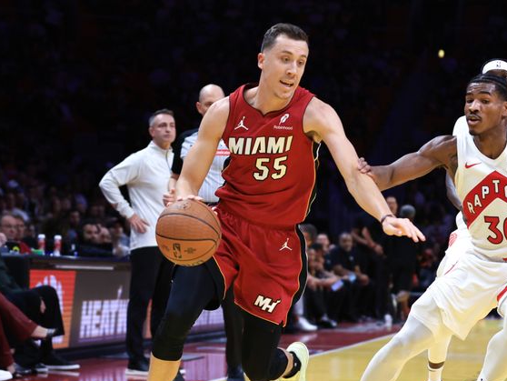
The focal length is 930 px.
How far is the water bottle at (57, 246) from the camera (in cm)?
896.1
